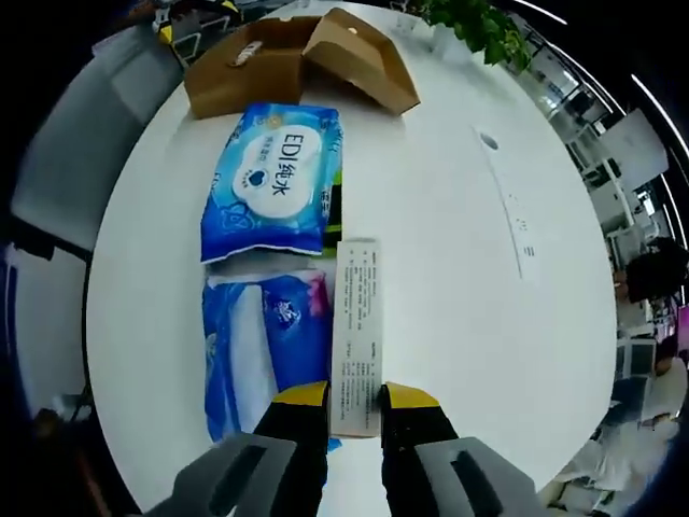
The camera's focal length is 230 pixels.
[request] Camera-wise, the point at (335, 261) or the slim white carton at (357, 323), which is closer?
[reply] The slim white carton at (357, 323).
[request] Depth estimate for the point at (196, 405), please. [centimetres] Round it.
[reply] 14cm.
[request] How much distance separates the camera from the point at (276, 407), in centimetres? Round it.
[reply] 8cm.
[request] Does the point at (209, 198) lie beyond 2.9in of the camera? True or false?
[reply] True.
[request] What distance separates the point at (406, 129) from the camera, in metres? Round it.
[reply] 0.26m.
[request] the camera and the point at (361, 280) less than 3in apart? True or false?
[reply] False.
